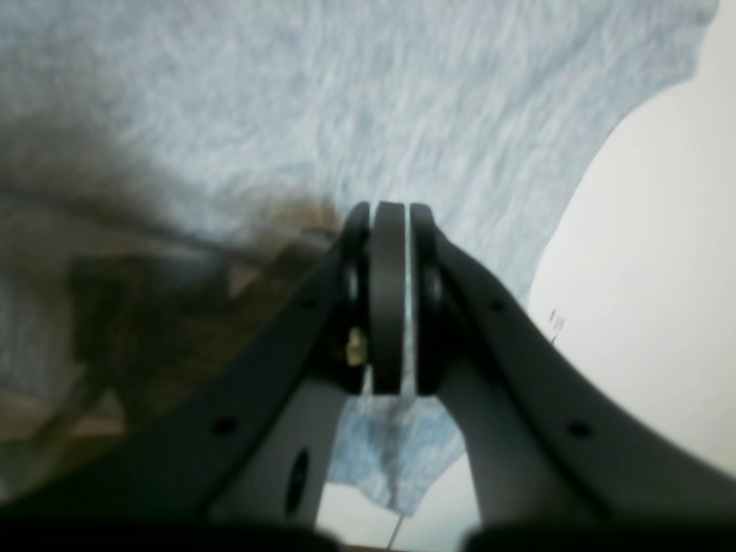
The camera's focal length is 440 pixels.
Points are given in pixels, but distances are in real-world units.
How distant is the spot at pixel <712, 259> from the spot at pixel <331, 505>? Answer: 203 mm
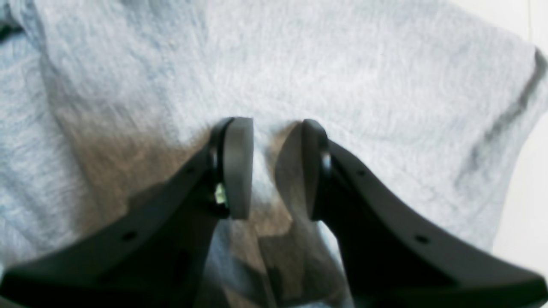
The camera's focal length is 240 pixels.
How distant is the spot at pixel <94, 72> from the spot at pixel <440, 15>? Answer: 173 mm
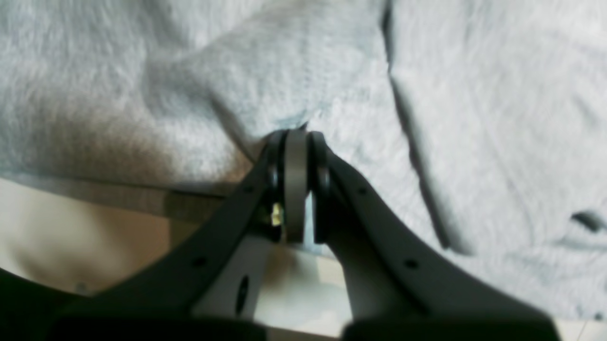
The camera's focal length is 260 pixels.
How distant is the spot at pixel <363, 192> from the spot at pixel <76, 110>? Answer: 130 mm
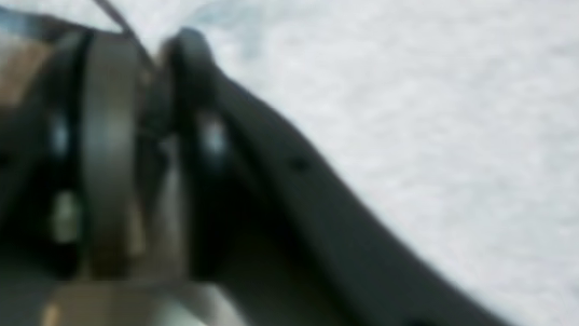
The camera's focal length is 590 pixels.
How distant is the spot at pixel <541, 100> from the spot at pixel <479, 211>? Answer: 24 mm
